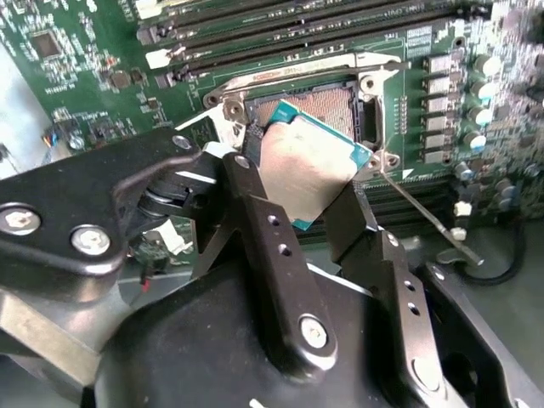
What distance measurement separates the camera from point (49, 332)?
0.185 ft

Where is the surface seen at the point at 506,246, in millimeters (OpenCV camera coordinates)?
(149, 28, 211)

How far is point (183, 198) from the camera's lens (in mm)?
105

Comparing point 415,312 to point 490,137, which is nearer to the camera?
point 415,312

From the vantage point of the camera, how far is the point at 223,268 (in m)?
0.077

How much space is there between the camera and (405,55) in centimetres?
16.5

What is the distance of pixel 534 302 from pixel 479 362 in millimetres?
126

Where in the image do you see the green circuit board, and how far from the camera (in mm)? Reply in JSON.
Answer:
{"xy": [77, 76], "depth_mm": 177}

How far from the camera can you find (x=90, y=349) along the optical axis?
0.184ft

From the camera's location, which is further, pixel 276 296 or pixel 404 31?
pixel 404 31

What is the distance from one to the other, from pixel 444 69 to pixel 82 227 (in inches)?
6.70

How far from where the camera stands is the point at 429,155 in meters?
0.189

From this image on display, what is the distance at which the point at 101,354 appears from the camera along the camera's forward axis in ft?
0.184

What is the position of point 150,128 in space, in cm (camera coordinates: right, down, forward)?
(-6.9, -4.2, 19.3)

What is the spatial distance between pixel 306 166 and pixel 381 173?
7.5 cm

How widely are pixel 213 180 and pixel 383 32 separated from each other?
0.115 metres

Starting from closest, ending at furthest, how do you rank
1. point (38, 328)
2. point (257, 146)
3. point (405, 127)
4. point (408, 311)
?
point (38, 328) → point (408, 311) → point (257, 146) → point (405, 127)

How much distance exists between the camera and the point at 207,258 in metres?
0.101
